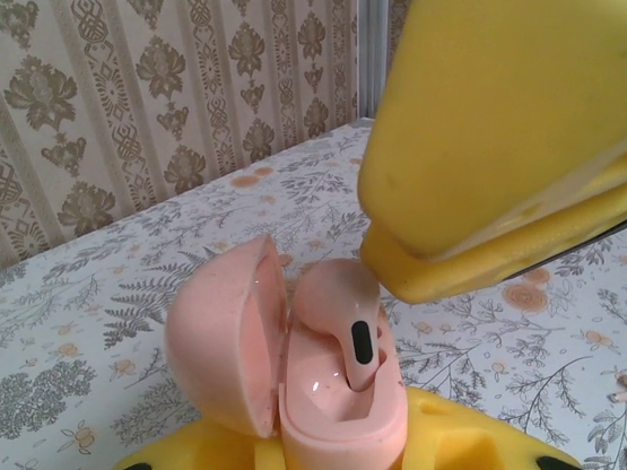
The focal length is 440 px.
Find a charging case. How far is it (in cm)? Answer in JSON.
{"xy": [333, 425], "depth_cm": 6.3}
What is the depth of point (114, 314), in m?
0.402
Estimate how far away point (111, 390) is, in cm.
33.1
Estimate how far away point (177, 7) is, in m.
0.534
